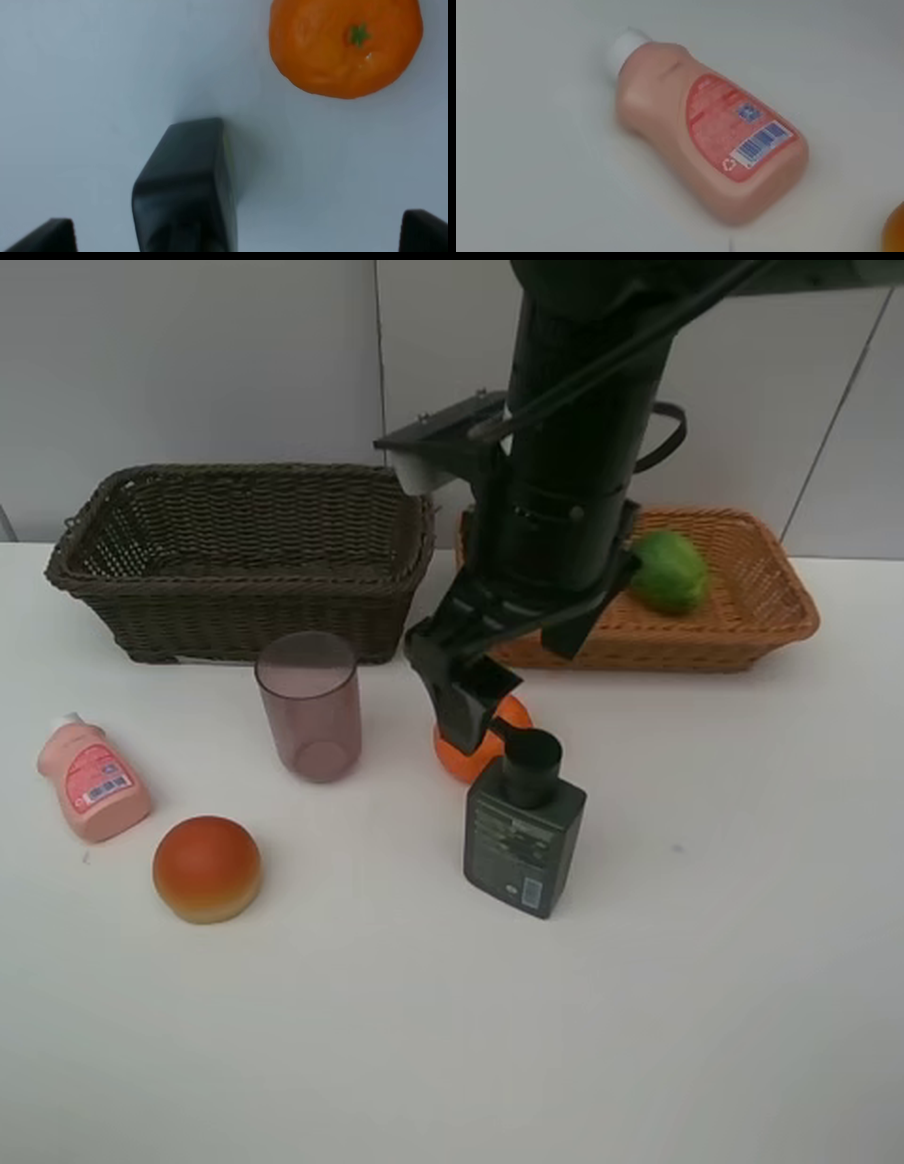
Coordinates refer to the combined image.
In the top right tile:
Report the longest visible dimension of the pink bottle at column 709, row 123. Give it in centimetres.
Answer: About 11.1 cm.
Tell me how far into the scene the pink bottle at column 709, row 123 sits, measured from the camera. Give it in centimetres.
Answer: About 41.8 cm.
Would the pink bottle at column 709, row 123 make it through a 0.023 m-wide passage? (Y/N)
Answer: N.
